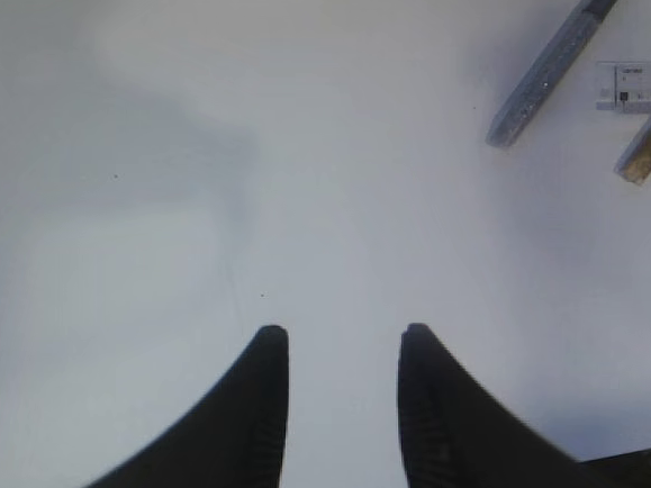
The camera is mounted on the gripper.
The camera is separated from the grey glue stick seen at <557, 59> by 13.1 in.
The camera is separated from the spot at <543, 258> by 13.6 in.
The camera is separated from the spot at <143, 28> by 13.1 in.
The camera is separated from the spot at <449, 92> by 13.4 in.
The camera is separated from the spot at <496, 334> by 13.7 in.
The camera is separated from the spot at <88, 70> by 13.1 in.
